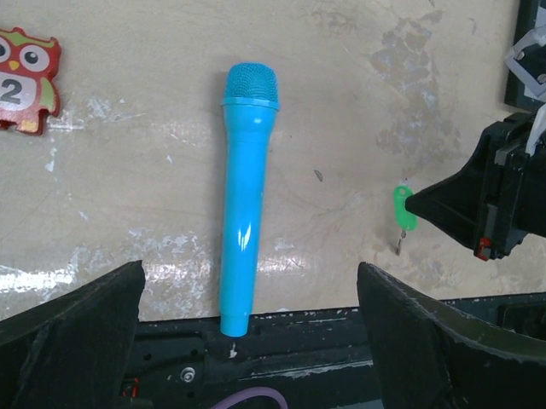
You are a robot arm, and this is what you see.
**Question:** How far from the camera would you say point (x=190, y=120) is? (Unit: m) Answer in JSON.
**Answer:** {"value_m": 0.316}

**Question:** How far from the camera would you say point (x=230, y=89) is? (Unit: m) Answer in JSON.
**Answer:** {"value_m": 0.293}

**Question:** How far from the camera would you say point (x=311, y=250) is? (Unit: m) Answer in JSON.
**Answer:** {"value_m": 0.378}

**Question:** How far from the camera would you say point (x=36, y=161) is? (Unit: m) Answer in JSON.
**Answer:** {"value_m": 0.274}

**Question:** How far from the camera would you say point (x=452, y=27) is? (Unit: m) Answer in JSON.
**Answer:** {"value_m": 0.422}

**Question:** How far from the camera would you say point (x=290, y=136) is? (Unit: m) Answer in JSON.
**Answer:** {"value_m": 0.355}

